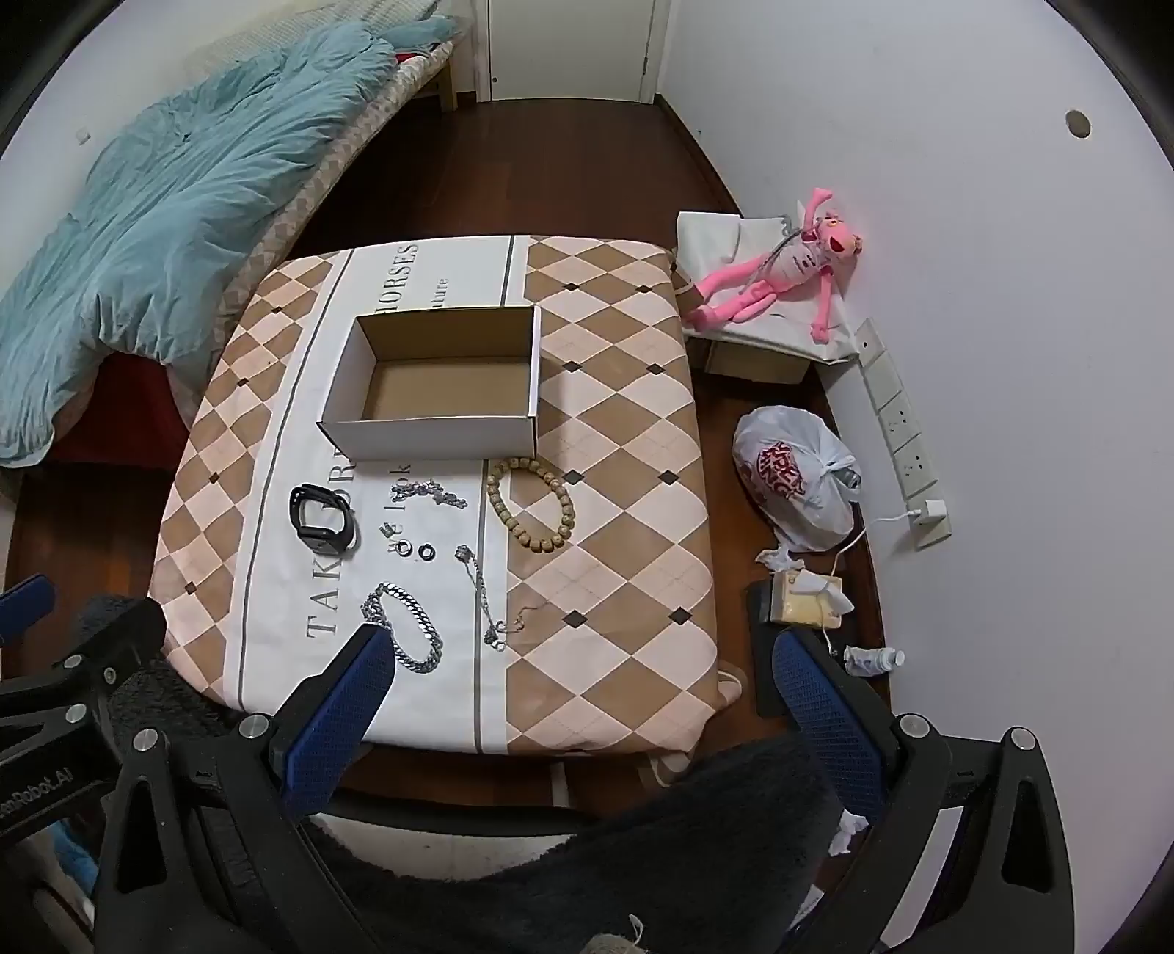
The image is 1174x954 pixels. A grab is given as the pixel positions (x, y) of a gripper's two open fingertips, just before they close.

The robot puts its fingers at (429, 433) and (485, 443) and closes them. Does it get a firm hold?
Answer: No

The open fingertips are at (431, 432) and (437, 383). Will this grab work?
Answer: No

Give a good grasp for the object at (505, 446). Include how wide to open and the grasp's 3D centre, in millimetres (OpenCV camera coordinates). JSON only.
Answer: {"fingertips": [[417, 466], [425, 412]], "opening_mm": 50, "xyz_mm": [-133, -49, 350]}

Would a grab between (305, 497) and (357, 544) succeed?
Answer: No

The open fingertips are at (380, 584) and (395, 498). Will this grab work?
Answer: No

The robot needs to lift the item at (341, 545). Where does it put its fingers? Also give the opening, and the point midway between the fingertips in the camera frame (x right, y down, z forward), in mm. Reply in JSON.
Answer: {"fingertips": [[316, 558], [330, 480]], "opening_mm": 73, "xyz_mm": [-229, 17, 350]}

